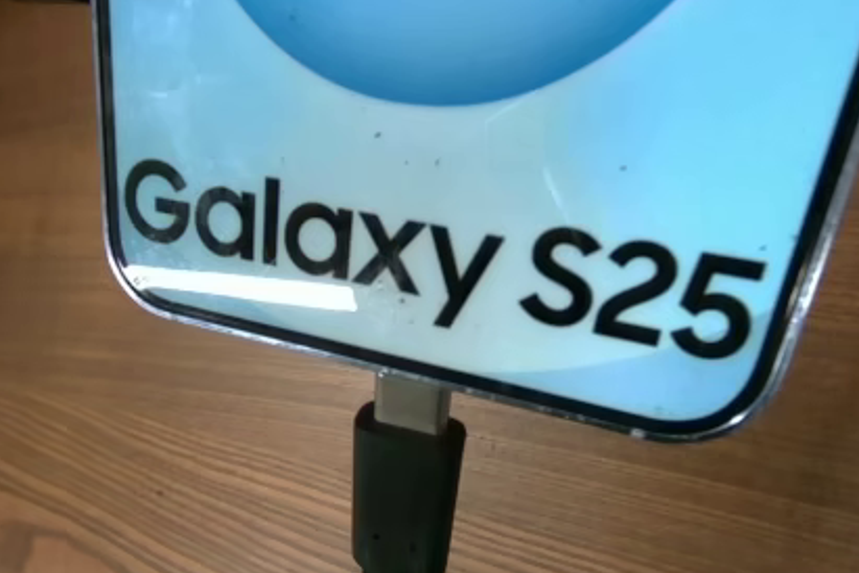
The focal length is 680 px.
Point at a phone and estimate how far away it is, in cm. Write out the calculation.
Pixel: (477, 189)
Edges: (107, 214), (841, 214)
Apparent span = 841 − 107 = 734 px
Real span ≈ 7.1 cm
Depth = focal length × real span / apparent span = 680 × 7.1 / 734 = 6.6 cm
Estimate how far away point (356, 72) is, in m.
0.062
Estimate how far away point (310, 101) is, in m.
0.064
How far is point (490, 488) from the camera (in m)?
0.369
